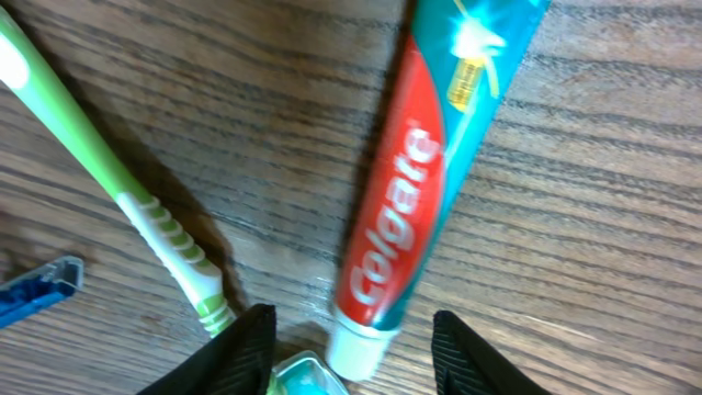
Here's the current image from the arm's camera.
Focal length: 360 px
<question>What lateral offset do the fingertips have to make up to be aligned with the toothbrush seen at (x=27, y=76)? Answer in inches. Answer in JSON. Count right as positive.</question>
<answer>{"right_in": -2.9}</answer>
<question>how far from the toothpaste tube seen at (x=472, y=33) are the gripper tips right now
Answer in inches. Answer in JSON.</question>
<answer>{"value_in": 3.0}</answer>
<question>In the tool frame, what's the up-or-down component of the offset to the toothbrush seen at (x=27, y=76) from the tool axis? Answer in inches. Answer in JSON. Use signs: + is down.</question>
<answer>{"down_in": -2.4}</answer>
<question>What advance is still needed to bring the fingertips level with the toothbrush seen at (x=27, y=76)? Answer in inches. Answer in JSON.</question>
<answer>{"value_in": 0.5}</answer>
